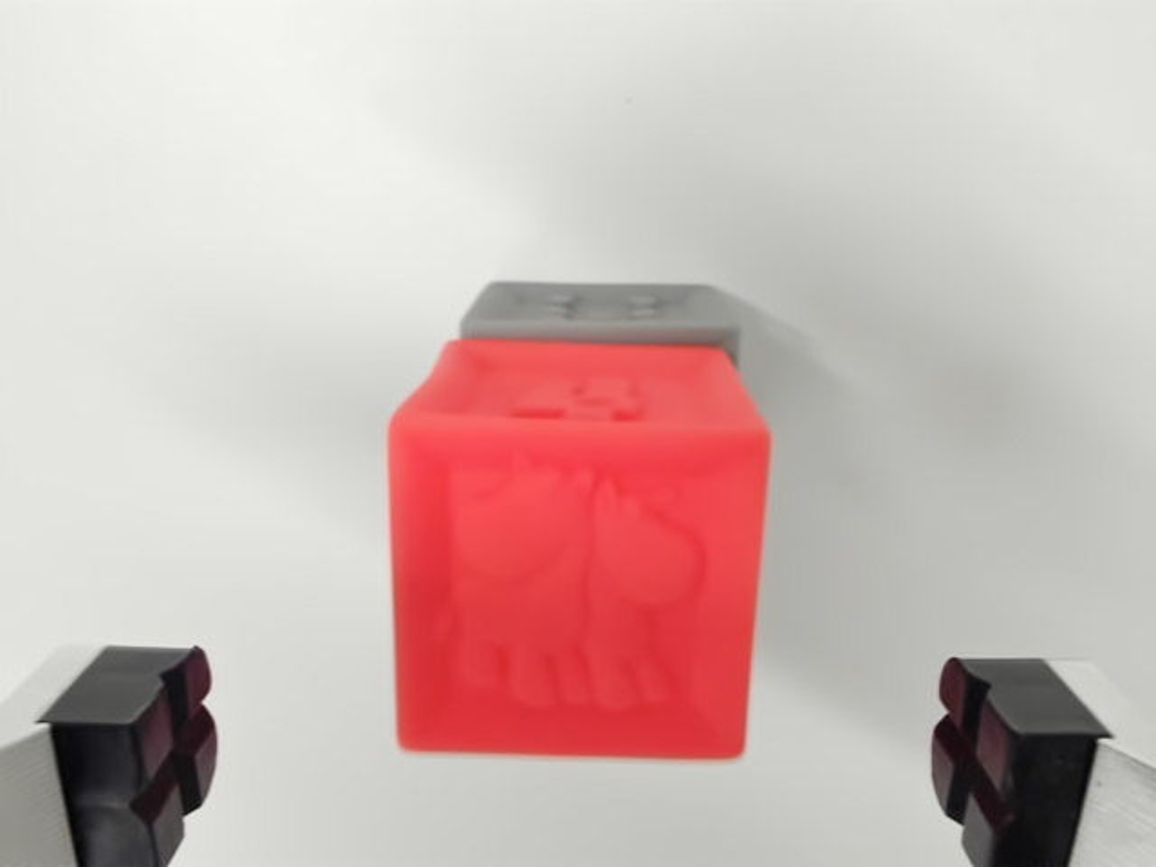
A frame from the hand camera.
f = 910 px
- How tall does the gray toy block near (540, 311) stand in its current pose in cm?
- 5.1 centimeters
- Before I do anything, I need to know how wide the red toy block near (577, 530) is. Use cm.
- 5.4 centimeters
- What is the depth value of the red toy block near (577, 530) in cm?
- 13.4 centimeters
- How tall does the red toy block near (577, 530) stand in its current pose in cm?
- 10.6 centimeters
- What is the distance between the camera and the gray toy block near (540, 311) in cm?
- 19.2 centimeters
